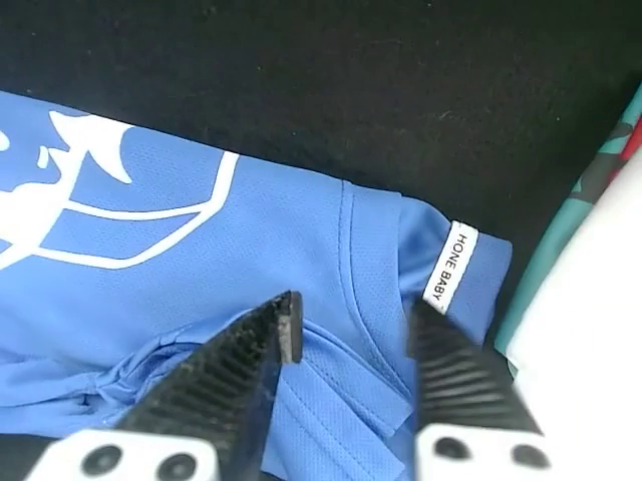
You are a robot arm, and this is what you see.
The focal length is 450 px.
> farther from camera: the spot at column 573, row 198 than the spot at column 67, row 458?
Yes
> Check whether the distance from the camera to the spot at column 221, row 125 is below 0.4 meters.
Yes
> What's the depth of the spot at column 449, row 264 in this frame?
0.168 meters
> Measure how far the spot at column 284, row 28 and the spot at column 389, row 73 are from each other.
0.045 meters
> How far into the scene is the spot at column 284, row 28, counting from the camera?
0.179 meters
> Please tell me the depth of the spot at column 389, row 73 as seen from the camera.
0.184 meters
